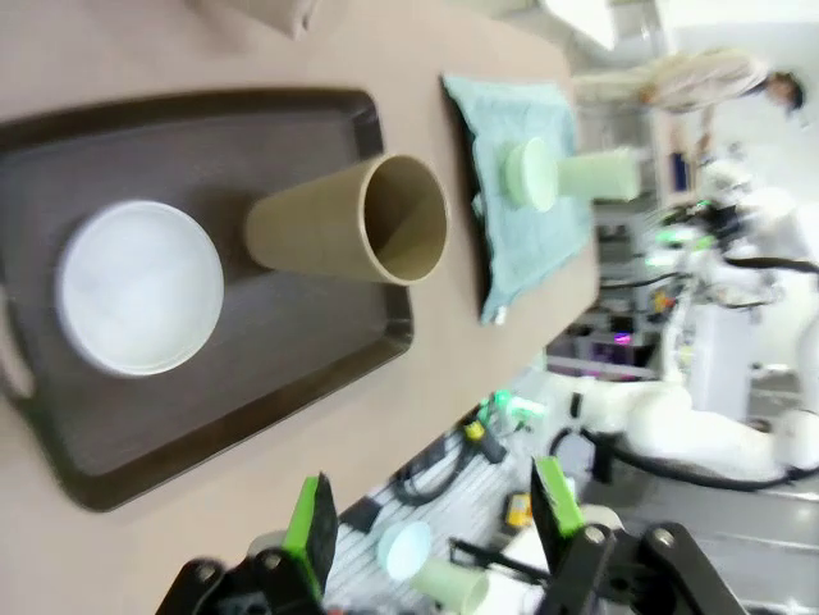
Question: What's the grasp width for the tan tumbler?
[A] 4.6in [B] 2.2in [C] 1.5in [D] 3.2in
Answer: D

Question: What distance separates the tan tumbler from the camera?
[A] 24.0in [B] 11.4in [C] 105.8in [D] 50.4in
Answer: B

